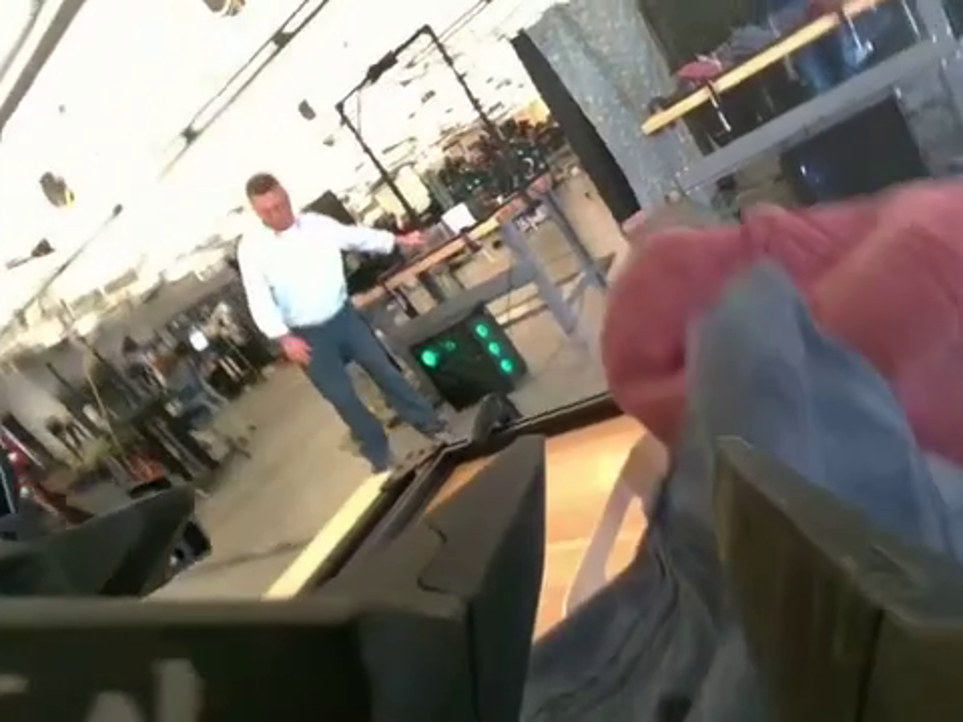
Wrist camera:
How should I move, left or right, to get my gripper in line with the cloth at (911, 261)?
right

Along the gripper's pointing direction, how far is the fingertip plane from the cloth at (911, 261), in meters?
0.120 meters

